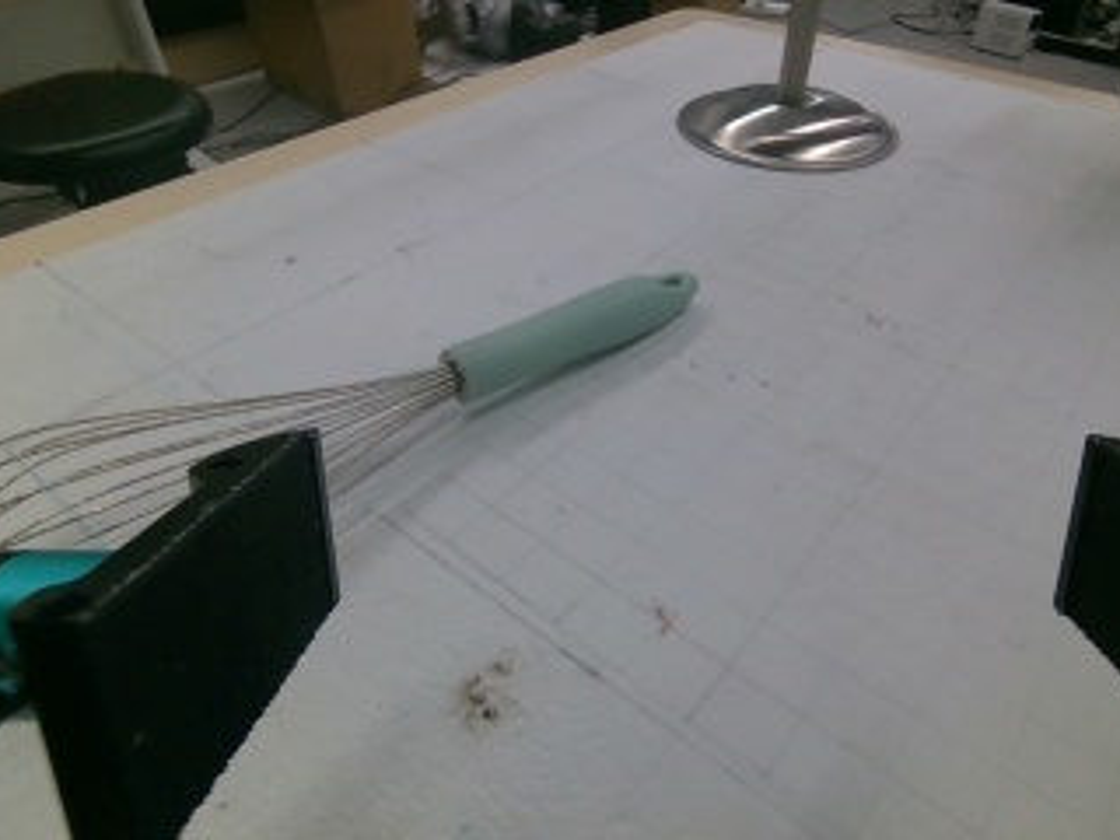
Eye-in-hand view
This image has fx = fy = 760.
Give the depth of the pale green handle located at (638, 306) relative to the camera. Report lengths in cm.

32.0 centimeters from the camera.

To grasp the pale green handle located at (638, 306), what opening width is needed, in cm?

Close to 2.2 centimeters.

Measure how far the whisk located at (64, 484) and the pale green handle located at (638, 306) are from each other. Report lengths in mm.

Approximately 219 millimeters.

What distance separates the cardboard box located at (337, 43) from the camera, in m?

2.109 meters or so.

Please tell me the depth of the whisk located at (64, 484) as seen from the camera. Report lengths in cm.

Estimated at 25.9 centimeters.

